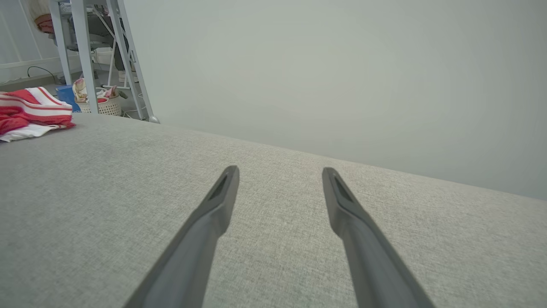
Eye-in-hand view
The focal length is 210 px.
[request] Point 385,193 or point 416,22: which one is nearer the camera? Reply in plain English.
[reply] Point 385,193 is closer to the camera.
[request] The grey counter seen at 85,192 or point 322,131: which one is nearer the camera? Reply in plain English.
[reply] The grey counter seen at 85,192 is closer to the camera.
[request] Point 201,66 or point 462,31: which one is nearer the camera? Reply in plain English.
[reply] Point 462,31 is closer to the camera.
